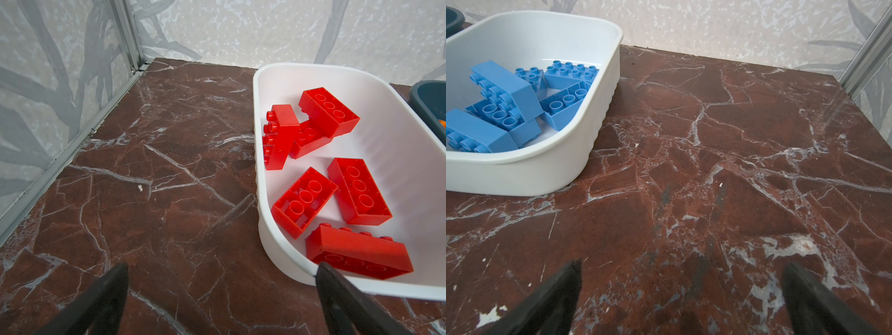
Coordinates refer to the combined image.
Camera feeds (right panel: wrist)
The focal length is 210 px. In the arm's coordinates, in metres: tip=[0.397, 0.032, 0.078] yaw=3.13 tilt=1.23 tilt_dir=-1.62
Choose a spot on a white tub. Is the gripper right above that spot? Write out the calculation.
White tub: pixel (521, 172)
Spot straight below the gripper: (666, 304)
Error right in the image: about -0.109 m
Error up in the image: about 0.066 m
Image right, in the arm's axes = (cos(yaw), sin(yaw)) = (cos(3.13), sin(3.13)) = (-1.000, 0.012)
Image up, in the arm's axes = (-sin(yaw), cos(yaw)) = (-0.012, -1.000)
Move = error right * image right + error up * image up = -0.109 * (-1.000, 0.012) + 0.066 * (-0.012, -1.000) = (0.108, -0.067) m
Target = tip + move = (0.397, 0.032) + (0.108, -0.067) = (0.505, -0.035) m
Distance to move = sqrt(0.108^2 + (-0.067)^2) = 0.127 m
Lined up (within 0.02 m)? 0.127 >= 0.02, so no
